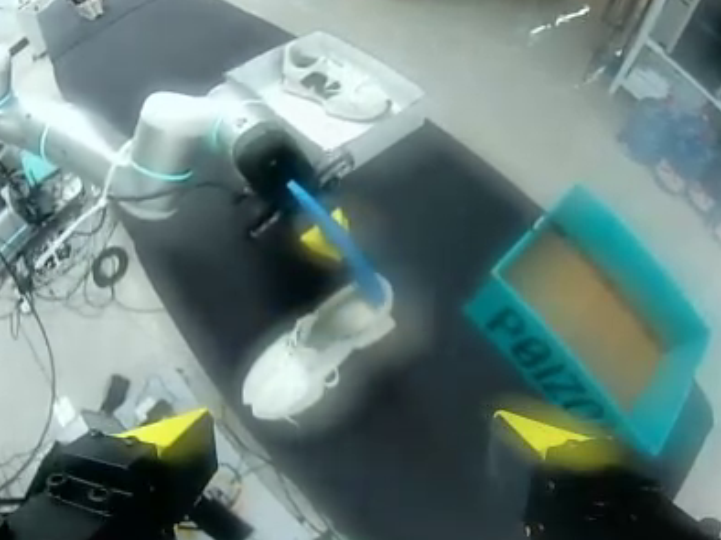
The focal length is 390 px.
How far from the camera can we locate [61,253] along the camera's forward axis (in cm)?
150.7

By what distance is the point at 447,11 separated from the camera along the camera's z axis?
2.511 m

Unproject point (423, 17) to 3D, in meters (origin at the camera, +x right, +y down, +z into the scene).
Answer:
(0.479, -1.912, 2.447)

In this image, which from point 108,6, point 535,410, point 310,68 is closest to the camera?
point 535,410

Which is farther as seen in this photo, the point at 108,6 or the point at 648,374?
the point at 108,6

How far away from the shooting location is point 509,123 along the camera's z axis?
6.502 ft

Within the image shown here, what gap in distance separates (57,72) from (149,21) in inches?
16.59

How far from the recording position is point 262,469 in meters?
1.114

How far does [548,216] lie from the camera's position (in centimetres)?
58.8

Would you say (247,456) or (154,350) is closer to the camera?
(247,456)

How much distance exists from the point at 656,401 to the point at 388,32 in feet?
8.680

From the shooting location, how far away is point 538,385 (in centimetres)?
58.4

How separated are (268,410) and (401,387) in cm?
21.6

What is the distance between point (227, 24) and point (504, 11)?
266.6 cm

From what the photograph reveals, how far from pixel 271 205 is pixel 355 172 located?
1.309 ft

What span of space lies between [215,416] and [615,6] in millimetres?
3250

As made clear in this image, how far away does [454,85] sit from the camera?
82.80 inches

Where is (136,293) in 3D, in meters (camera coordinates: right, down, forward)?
(-0.955, 0.098, 1.449)

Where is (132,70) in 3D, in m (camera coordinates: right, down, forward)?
(-0.727, -0.644, 0.961)

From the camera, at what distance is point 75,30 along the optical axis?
1162 millimetres

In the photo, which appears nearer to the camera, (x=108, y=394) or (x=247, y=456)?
(x=247, y=456)

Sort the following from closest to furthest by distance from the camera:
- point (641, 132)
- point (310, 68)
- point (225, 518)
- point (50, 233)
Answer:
point (310, 68) → point (225, 518) → point (50, 233) → point (641, 132)

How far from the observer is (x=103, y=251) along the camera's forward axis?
152.2 centimetres
